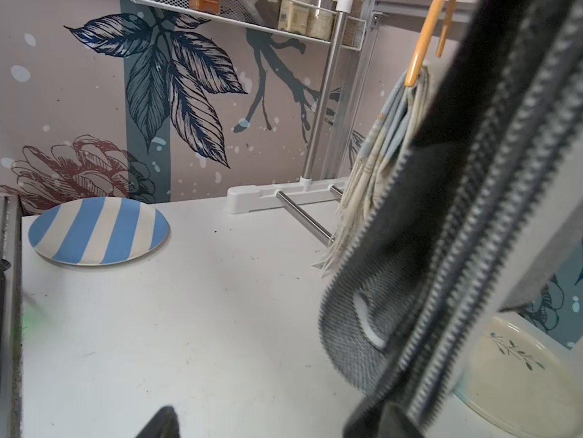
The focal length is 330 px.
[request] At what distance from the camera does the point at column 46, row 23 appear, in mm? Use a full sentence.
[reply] The distance from the camera to the point at column 46, row 23 is 503 mm.
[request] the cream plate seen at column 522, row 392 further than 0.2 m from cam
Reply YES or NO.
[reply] YES
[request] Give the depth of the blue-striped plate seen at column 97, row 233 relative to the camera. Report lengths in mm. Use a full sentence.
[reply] Looking through the camera, the blue-striped plate seen at column 97, row 233 is about 530 mm away.
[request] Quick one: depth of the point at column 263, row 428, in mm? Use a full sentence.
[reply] Along the camera's viewing axis, the point at column 263, row 428 is 327 mm out.
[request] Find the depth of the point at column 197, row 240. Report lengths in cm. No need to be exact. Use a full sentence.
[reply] Seen from the camera, the point at column 197, row 240 lies at a depth of 58 cm.
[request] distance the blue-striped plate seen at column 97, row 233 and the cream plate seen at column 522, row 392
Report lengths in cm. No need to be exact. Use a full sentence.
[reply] Measured in 3D, the distance from the blue-striped plate seen at column 97, row 233 to the cream plate seen at column 522, row 392 is 66 cm.
